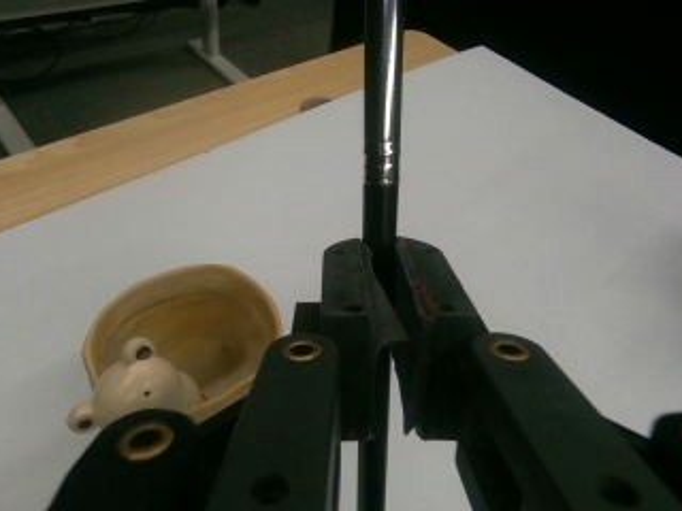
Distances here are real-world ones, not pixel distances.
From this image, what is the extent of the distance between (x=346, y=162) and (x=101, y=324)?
257mm

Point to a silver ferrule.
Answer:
(382, 162)

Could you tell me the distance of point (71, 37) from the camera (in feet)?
5.68

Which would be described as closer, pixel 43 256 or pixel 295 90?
pixel 43 256

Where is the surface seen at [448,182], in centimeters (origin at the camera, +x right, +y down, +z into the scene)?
(9.2, -6.3, 39.8)

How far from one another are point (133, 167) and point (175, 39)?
5.672 ft

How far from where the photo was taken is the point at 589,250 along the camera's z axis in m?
0.37

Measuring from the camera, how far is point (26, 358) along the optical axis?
24.7 centimetres

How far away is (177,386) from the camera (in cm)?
15.5

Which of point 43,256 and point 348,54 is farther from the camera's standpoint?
point 348,54

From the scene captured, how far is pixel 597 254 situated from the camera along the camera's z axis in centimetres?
36.8

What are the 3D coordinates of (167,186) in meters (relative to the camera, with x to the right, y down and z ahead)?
(-0.131, -0.052, 0.345)

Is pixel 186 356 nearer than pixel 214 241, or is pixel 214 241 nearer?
pixel 186 356

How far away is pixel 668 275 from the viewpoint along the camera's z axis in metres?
0.36

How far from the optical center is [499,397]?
6.3 centimetres

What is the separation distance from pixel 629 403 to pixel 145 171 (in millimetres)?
389

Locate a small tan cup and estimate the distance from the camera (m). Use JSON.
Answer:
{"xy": [184, 339], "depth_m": 0.237}

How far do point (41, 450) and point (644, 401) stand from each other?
0.34 m

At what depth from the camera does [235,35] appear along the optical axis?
6.296 feet
